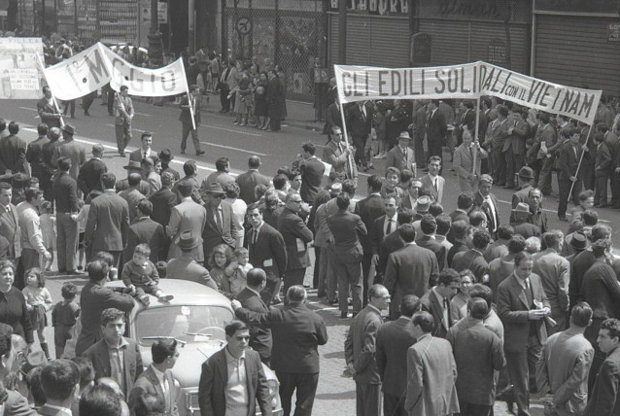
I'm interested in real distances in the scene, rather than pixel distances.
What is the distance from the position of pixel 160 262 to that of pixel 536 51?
22496 mm

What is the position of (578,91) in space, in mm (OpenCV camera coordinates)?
(4292, -1860, 20325)

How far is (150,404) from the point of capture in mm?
7789

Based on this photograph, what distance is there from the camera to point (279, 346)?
1060 centimetres

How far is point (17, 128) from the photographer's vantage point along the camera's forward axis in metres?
20.0

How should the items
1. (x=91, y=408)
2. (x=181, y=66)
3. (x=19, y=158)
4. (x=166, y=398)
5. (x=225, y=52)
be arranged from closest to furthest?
(x=91, y=408) < (x=166, y=398) < (x=19, y=158) < (x=181, y=66) < (x=225, y=52)

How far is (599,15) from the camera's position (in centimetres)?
3187

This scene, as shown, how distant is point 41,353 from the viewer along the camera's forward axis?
10565 millimetres

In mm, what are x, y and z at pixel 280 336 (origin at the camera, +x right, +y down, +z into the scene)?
(-243, 1060, 10585)

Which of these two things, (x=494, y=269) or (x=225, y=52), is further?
(x=225, y=52)

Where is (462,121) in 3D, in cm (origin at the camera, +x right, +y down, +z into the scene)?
(330, -189, 2774)

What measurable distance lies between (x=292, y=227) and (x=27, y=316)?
168 inches

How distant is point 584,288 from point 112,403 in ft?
19.7

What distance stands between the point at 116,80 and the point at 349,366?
40.6ft

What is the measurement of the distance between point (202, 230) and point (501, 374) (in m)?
4.50

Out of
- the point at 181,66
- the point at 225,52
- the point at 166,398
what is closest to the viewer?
the point at 166,398

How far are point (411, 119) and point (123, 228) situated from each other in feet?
46.2

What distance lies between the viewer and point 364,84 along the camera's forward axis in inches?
825

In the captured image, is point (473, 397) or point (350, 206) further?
point (350, 206)

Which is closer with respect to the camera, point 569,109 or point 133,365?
point 133,365

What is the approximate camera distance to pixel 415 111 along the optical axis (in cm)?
2887

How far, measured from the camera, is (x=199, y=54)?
41.4 metres

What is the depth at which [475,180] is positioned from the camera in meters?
20.3
